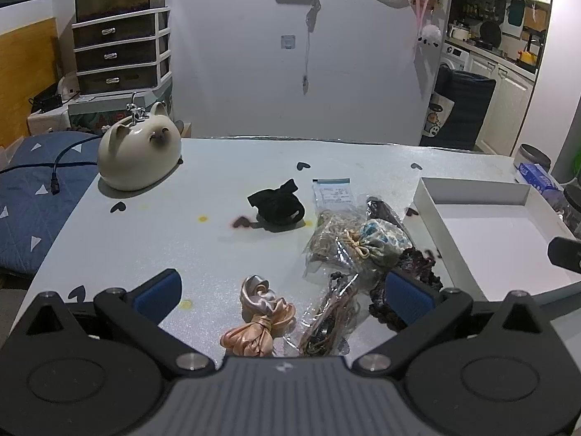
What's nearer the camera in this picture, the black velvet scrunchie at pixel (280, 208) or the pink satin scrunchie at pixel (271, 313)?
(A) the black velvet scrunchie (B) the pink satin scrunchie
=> (B) the pink satin scrunchie
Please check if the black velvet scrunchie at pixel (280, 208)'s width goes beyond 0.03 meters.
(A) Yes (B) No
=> (A) Yes
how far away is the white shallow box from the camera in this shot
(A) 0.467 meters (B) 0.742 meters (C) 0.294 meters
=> (A) 0.467 meters
